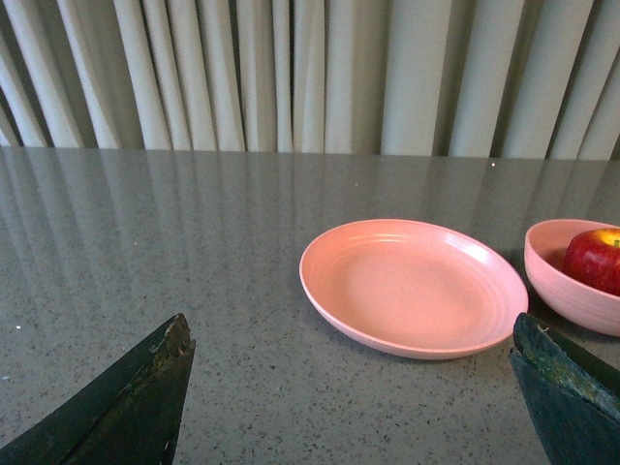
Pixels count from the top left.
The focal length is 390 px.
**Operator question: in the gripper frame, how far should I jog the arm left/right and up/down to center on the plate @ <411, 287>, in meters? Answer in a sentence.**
The alignment correction needed for the plate @ <411, 287> in gripper coordinates is 0.086 m to the right and 0.151 m down.

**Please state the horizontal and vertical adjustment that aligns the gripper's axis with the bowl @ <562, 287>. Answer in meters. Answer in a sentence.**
In the end effector's frame, pointing the fingers straight at the bowl @ <562, 287> calls for a shift of 0.184 m to the right and 0.109 m down.

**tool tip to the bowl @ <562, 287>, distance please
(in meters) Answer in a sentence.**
Measured at the fingertips, my distance to the bowl @ <562, 287> is 0.265 m.

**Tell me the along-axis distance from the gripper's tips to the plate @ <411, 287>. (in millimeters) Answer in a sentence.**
The approach-axis offset between the TCP and the plate @ <411, 287> is 213 mm.

